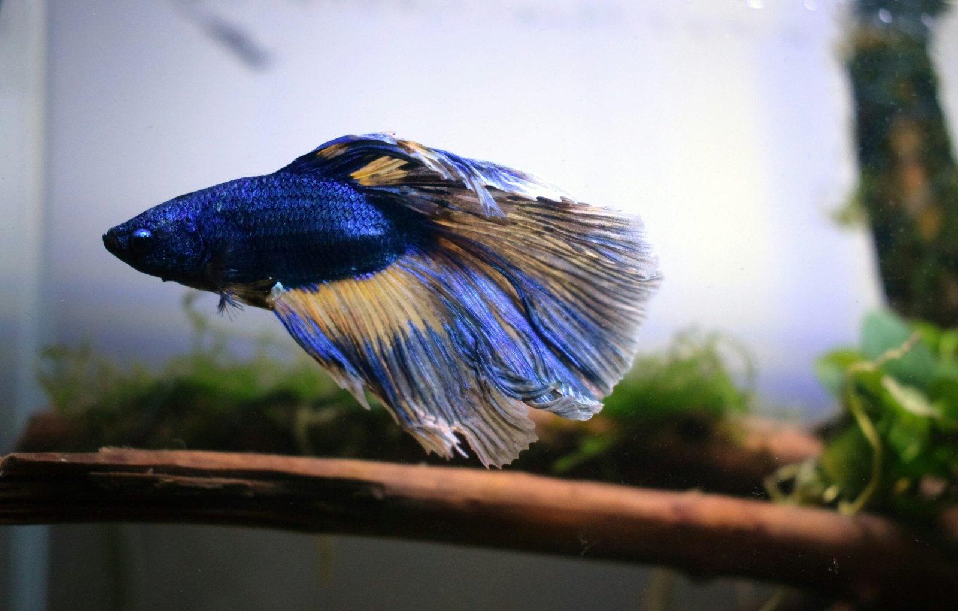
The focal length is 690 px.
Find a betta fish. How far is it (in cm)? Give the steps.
Location: (421, 284)
Opposite edges: (111, 230), (636, 341)
Apparent size = sqrt((636 - 111)**2 + (341 - 230)**2) = 537 px
Real size ~ 6.0 cm
Depth = focal length * real size / apparent size = 690 * 6.0 / 537 = 7.7 cm
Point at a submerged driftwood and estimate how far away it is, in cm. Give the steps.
Location: (557, 435)
Opposite edges: (28, 429), (815, 452)
Apparent size = sqrt((815 - 28)**2 + (452 - 429)**2) = 787 px
Real size ~ 11.4 cm
Depth = focal length * real size / apparent size = 690 * 11.4 / 787 = 10.0 cm
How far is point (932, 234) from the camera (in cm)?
13.4
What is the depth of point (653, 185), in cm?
9.5
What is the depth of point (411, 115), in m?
0.09
